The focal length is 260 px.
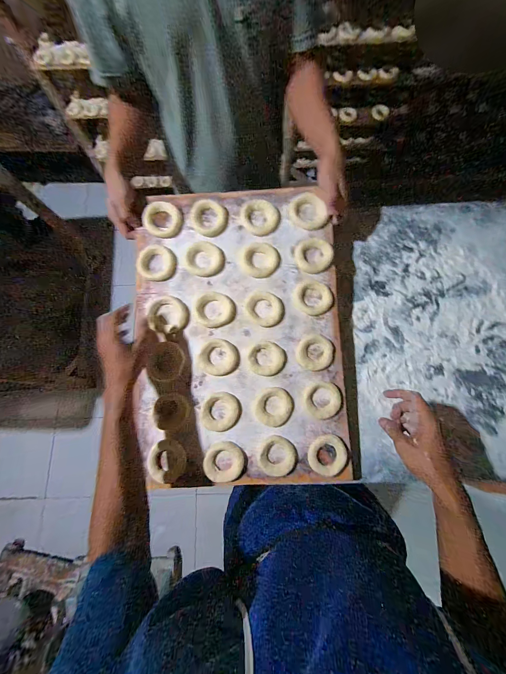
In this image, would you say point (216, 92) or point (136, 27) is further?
point (216, 92)

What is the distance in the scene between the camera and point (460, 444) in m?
0.525

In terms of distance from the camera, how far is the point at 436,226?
0.630 meters

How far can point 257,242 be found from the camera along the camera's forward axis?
545mm

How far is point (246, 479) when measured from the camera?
1.602 feet

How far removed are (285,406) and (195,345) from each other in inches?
8.61

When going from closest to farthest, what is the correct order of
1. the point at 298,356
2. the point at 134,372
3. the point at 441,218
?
1. the point at 134,372
2. the point at 298,356
3. the point at 441,218

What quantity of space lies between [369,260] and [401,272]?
0.081m

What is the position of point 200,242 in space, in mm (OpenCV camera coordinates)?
(-112, -203, 547)

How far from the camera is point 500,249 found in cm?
61.9

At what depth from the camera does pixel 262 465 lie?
1.573 feet

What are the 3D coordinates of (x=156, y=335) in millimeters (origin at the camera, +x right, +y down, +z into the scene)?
(-198, -2, 525)

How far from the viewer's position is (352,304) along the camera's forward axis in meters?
0.594

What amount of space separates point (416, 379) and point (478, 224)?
42.6 cm

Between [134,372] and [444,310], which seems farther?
[444,310]

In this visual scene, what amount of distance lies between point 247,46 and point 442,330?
0.694m

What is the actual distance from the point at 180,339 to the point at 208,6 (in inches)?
23.00

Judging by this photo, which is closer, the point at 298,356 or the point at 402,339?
the point at 298,356

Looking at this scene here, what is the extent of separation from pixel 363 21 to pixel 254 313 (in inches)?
47.15

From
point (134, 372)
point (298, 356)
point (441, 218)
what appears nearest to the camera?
point (134, 372)

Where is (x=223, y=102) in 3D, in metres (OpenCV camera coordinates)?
(-0.062, -0.499, 0.543)

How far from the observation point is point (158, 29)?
0.450 metres

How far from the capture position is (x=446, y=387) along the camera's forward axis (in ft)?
1.794
